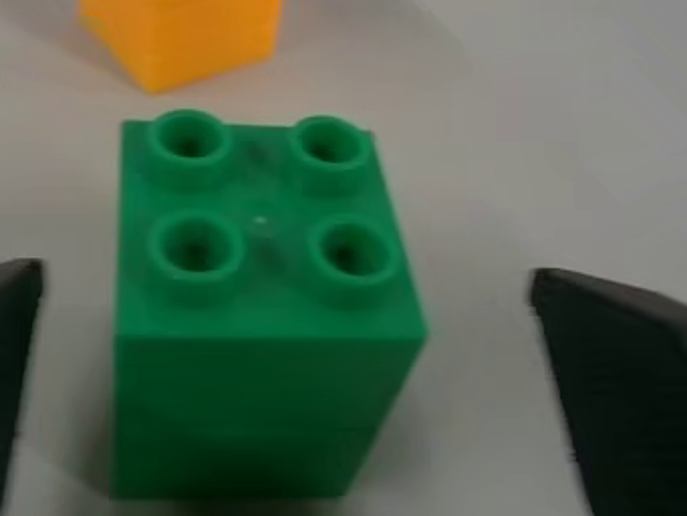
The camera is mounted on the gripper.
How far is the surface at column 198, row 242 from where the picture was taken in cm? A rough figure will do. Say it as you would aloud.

Nine centimetres

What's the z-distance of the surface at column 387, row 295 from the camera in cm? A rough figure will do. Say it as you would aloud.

Nine centimetres

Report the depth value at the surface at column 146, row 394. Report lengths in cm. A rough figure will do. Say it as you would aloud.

Nine centimetres

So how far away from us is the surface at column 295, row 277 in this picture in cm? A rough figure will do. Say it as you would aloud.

Nine centimetres

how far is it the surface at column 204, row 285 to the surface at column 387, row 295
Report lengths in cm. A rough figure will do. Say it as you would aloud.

Two centimetres

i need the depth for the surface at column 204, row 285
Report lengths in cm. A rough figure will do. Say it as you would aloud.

Eight centimetres

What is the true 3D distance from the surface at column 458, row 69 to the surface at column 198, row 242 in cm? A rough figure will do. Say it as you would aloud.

Eleven centimetres

